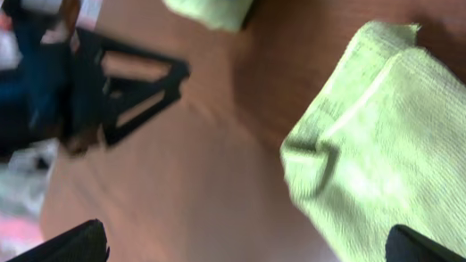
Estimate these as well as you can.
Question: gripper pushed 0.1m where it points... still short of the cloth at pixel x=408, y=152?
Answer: no

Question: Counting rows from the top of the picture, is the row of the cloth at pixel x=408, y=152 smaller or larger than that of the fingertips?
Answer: smaller

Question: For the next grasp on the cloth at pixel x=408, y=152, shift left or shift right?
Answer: right

